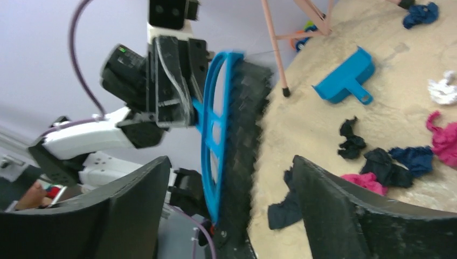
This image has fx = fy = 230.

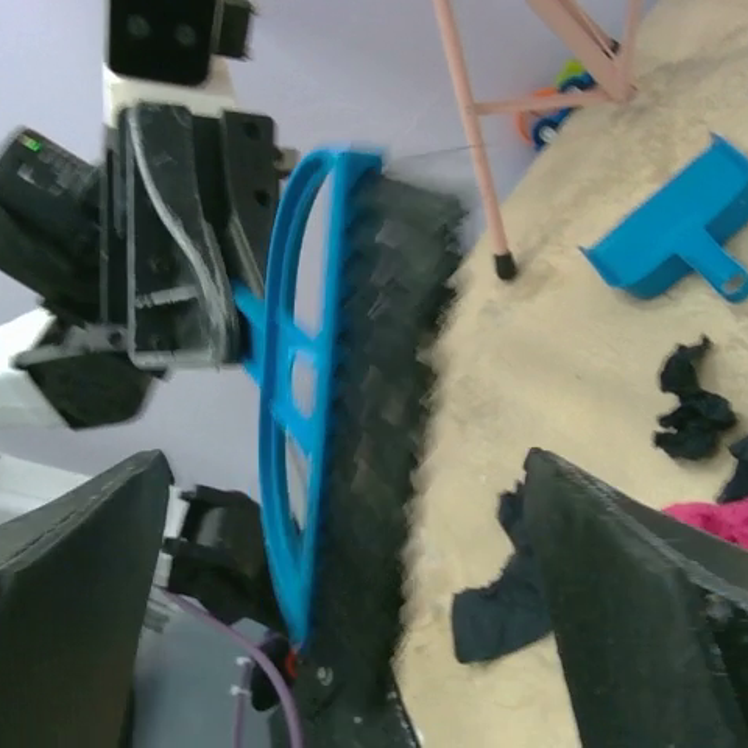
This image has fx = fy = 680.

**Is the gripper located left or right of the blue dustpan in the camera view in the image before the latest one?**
Left.

